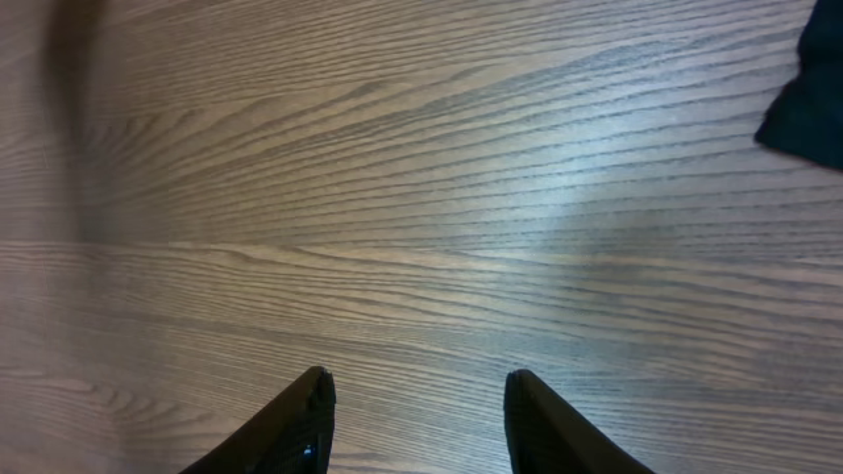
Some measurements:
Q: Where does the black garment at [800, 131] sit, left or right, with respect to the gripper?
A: I'm going with right.
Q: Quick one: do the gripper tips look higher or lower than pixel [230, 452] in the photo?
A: In the photo, the gripper tips appear higher than pixel [230, 452].
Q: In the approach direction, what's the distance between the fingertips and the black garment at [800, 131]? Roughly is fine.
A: 140 mm along the approach axis.
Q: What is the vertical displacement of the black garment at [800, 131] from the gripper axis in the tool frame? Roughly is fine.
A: Offset is 31 mm up.
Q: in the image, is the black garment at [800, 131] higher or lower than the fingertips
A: The black garment at [800, 131] is higher in the image.
